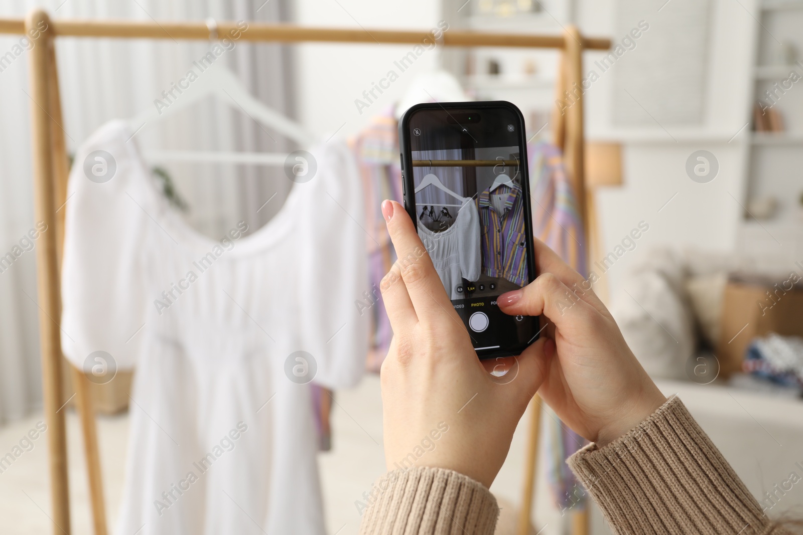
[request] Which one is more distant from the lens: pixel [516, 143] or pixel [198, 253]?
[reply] pixel [198, 253]
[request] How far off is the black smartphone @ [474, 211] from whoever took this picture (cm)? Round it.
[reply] The camera is 47 centimetres from the black smartphone @ [474, 211].
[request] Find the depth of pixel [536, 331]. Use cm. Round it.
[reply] 48 centimetres, roughly.
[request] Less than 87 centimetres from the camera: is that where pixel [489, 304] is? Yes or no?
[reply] yes
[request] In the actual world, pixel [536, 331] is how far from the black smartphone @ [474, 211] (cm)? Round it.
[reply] 8 centimetres
